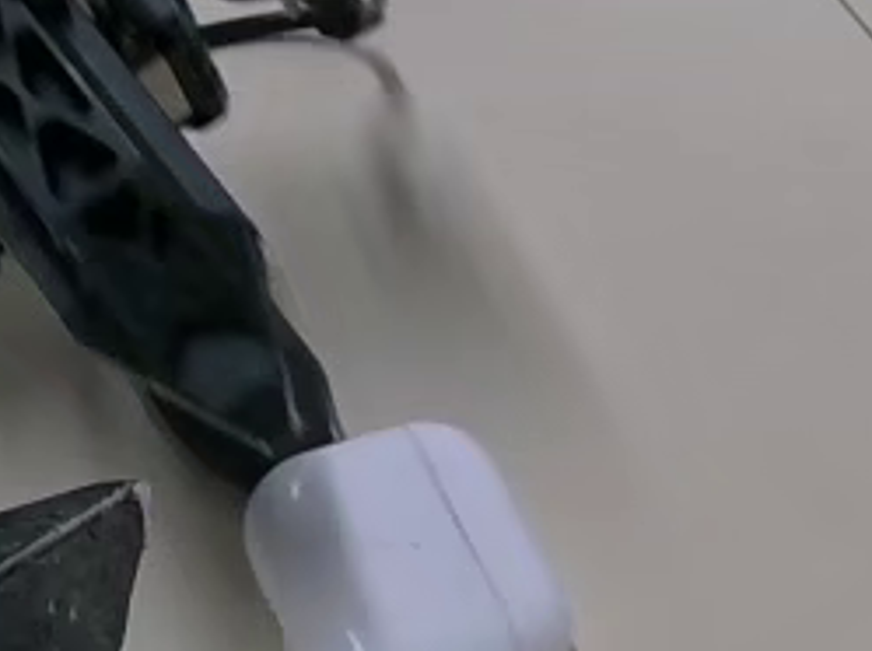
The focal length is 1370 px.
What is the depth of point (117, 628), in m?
0.099
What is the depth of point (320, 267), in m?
0.291
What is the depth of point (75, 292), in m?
0.193
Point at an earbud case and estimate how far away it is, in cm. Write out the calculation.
Pixel: (411, 582)
Endpoints: (284, 632), (535, 532)
Size in the image = sqrt((535 - 284)**2 + (632 - 532)**2) = 270 px
Actual size ~ 4.5 cm
Depth = focal length * actual size / size in the image = 1370 * 4.5 / 270 = 22.8 cm
